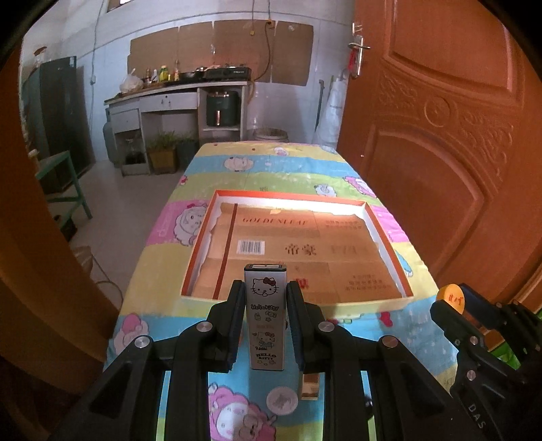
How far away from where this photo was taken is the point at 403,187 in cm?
57.2

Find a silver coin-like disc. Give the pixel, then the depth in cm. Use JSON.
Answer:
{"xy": [282, 401], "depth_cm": 15.7}

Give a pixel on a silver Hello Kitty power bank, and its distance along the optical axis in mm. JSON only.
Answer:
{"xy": [265, 315], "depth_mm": 119}

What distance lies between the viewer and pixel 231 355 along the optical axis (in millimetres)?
72

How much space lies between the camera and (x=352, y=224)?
37.6 centimetres

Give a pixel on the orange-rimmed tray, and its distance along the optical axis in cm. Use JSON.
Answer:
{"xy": [198, 251], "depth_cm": 28.3}

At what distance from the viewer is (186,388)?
47 mm

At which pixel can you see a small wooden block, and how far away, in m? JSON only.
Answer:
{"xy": [310, 387], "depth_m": 0.161}

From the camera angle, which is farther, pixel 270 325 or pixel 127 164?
pixel 127 164

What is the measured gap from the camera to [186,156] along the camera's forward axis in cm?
156.9

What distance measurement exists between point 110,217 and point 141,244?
452 millimetres

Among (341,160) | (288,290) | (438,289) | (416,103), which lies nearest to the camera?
(288,290)

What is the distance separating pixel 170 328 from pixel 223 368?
7.26 inches

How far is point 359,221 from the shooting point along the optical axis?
384 millimetres

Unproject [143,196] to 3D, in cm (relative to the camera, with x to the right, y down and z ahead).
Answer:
(-94.5, -26.7, 137.0)

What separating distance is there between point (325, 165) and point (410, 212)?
1.053ft

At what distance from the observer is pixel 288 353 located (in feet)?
0.662

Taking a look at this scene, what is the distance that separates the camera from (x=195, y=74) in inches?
46.01

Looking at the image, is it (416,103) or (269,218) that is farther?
(416,103)

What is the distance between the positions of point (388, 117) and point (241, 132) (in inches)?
44.57

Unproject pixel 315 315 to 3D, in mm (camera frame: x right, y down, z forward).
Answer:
(22, 38, 89)
